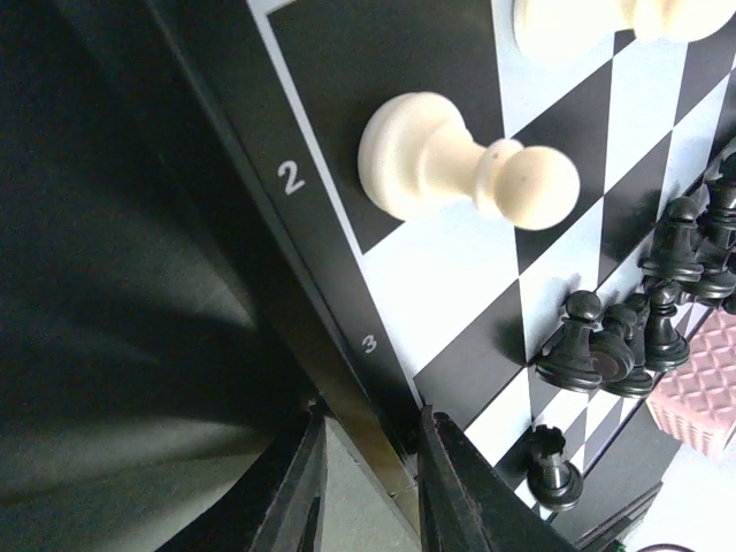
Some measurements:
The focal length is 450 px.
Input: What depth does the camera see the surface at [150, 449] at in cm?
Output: The camera is 6.9 cm from the surface at [150, 449].
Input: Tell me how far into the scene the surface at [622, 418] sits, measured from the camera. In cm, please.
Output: Close to 22.0 cm.
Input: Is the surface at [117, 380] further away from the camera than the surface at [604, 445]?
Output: No.
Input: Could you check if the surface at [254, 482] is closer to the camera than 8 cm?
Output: Yes.
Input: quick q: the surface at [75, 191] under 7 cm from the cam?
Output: Yes.
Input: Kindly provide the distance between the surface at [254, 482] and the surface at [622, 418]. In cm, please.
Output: The distance is about 21.5 cm.
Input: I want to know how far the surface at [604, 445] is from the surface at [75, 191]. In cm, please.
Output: I get 24.3 cm.
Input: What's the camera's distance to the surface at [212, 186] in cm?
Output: 4.9 cm.
